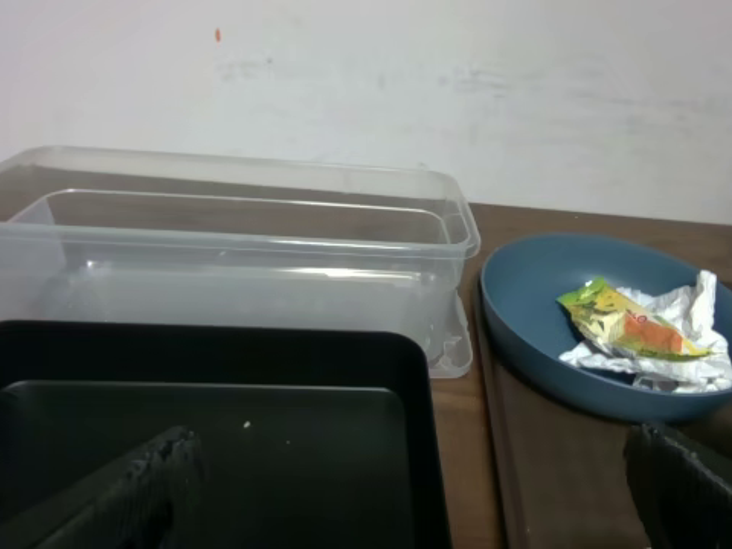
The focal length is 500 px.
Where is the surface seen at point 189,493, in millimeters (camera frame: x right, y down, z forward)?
(-33, 41, 96)

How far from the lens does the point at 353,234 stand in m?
0.419

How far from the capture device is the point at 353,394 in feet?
1.065

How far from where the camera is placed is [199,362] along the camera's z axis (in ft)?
1.060

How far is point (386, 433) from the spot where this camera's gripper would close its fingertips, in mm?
213

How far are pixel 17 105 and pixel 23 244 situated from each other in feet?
1.334

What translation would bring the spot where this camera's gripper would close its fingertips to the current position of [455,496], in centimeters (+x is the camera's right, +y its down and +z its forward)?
(4.1, 8.6, 16.9)

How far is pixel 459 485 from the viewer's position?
269mm

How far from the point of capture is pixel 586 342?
359 mm

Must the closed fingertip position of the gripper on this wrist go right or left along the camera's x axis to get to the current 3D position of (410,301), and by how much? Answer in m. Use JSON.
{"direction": "right", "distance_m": 0.021}

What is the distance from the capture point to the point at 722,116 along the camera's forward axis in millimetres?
530

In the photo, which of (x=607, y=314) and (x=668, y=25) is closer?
(x=607, y=314)

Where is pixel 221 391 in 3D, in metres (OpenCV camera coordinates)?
(-0.091, 0.074, 0.325)

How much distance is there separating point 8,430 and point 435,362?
0.256 meters

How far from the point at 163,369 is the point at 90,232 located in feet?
0.311

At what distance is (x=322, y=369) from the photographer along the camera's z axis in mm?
325

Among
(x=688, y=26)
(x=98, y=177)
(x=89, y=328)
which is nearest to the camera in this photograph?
(x=89, y=328)

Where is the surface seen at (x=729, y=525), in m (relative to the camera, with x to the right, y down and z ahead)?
(0.047, 0.033, 0.060)

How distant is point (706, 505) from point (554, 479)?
9.13 inches

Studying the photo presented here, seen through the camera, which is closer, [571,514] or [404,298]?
[571,514]

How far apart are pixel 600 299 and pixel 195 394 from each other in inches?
12.22

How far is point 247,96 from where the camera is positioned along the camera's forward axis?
0.571m

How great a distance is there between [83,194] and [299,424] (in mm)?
258

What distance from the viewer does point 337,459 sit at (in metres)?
0.282

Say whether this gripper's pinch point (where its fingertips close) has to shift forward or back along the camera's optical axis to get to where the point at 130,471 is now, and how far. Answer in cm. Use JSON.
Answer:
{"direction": "back", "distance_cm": 1.7}

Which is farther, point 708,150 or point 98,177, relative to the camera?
point 708,150

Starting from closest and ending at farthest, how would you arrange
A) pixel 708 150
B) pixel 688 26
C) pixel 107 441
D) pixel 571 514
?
1. pixel 571 514
2. pixel 107 441
3. pixel 688 26
4. pixel 708 150
